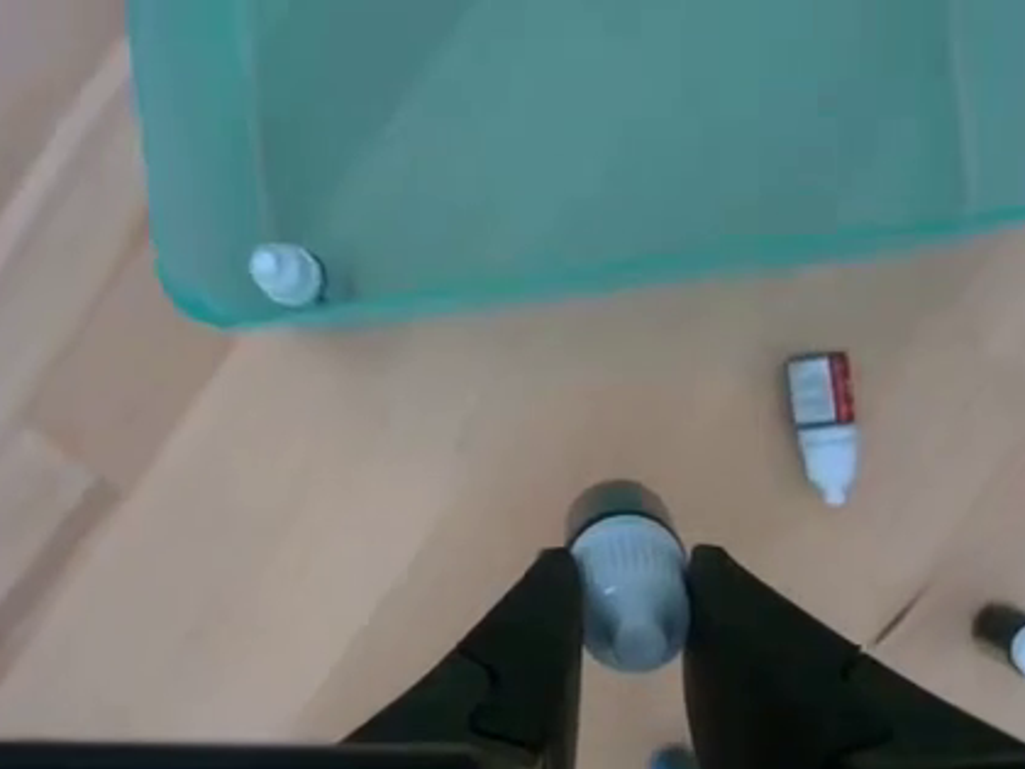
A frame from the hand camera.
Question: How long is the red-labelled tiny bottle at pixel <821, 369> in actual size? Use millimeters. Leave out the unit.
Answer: 49

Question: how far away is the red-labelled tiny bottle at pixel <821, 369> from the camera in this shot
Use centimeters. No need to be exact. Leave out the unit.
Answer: 25

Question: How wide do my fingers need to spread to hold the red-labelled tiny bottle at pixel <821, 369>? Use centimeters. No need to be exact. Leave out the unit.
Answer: 2

